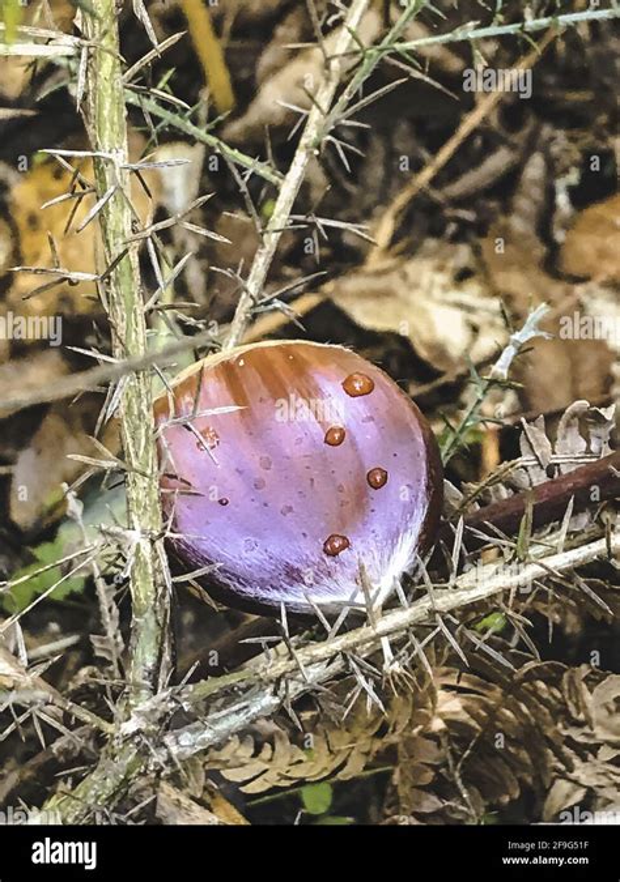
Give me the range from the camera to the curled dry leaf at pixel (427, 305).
Its depth is about 17.3 cm.

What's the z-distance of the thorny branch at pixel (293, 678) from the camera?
I'd say 14.7 cm.

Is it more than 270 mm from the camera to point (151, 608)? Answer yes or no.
No.

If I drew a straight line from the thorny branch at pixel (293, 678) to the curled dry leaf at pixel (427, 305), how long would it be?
roughly 5.1 cm

